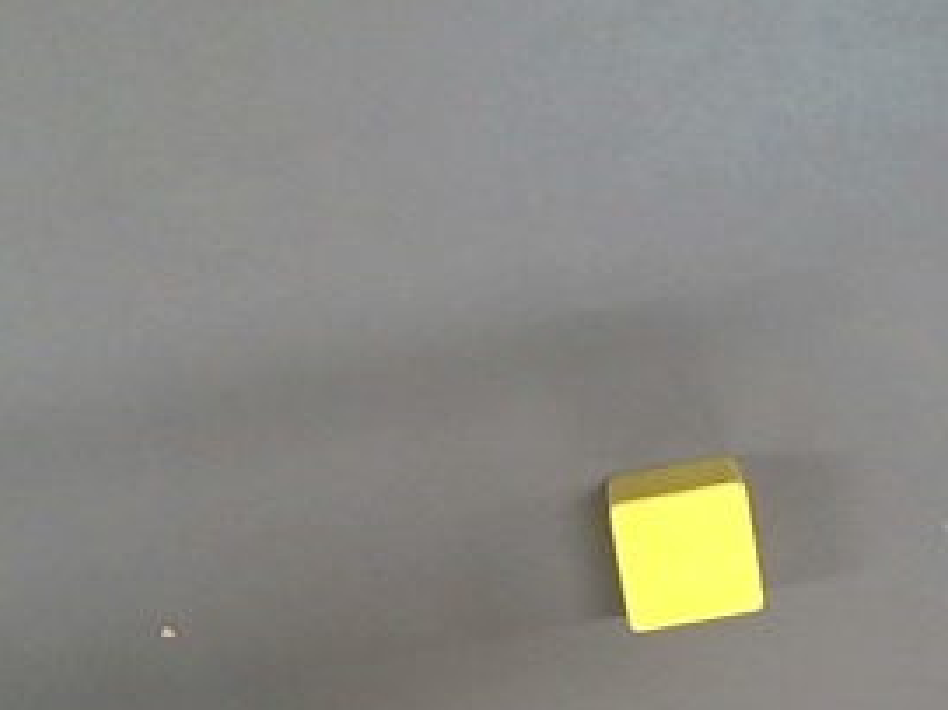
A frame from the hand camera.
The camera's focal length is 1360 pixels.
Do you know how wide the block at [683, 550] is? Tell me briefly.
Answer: 5.0 cm
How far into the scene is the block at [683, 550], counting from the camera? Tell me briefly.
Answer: Roughly 47.9 cm from the viewpoint.
